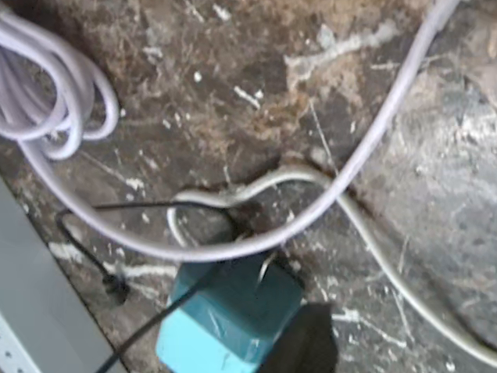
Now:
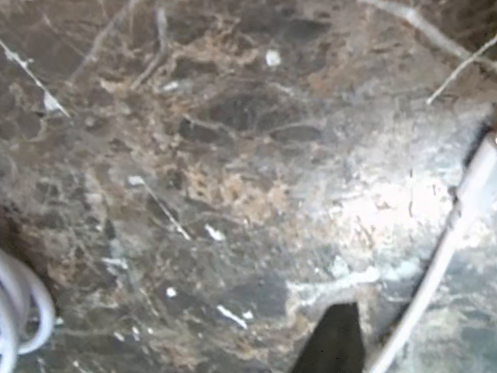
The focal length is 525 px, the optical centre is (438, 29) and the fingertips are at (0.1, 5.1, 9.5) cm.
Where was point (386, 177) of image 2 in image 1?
out of view
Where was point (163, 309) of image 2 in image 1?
[194, 94]
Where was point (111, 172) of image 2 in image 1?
out of view
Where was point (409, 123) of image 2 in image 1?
out of view
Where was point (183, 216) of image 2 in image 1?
out of view
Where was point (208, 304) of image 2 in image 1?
[226, 86]
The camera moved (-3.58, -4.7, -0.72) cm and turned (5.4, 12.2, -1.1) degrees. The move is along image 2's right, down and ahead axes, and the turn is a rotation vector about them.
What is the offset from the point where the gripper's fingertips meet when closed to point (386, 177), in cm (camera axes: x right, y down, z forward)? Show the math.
Same point in image 1: out of view, so can't triangulate
Estimated depth ≈ 13.5 cm
Right of the camera ≈ -1.4 cm
Down from the camera ≈ 3.6 cm
Offset = (right, down, depth) - fingertips = (-1.4, 3.6, 13.5) - (0.1, 5.1, 9.5) = (-1.5, -1.5, 4.0) cm
Between the fingers? no
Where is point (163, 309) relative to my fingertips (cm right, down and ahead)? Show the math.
Same point in image 1: (194, 94)
Lens distortion: small, but non-square pixels can throw off triangulation
Estimated depth ≈ 16.5 cm
Right of the camera ≈ -8.7 cm
Down from the camera ≈ 8.2 cm
Offset = (right, down, depth) - fingertips = (-8.7, 8.2, 16.5) - (0.1, 5.1, 9.5) = (-8.8, 3.1, 7.0) cm
Between the fingers? no
